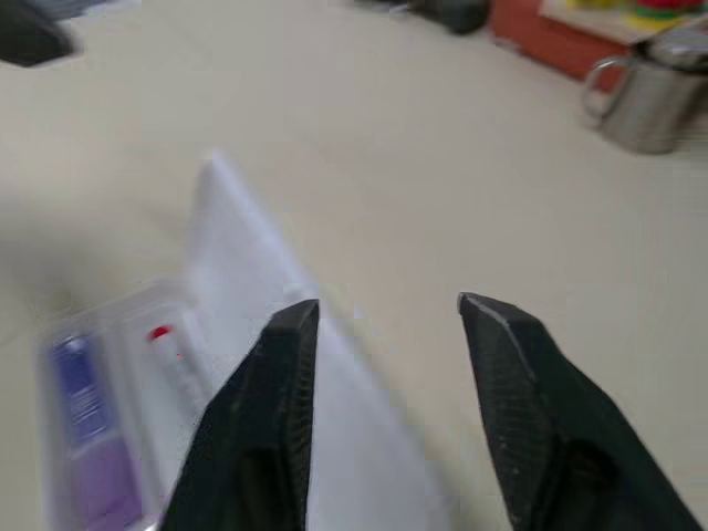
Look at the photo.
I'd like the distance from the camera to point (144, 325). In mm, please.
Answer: 259 millimetres
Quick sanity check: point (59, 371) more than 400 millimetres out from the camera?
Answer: no
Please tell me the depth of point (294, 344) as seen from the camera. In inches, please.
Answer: 2.9 inches
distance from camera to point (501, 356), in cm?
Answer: 7.6 centimetres
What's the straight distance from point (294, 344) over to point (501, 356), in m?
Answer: 0.036 metres
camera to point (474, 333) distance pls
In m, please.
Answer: 0.092 metres
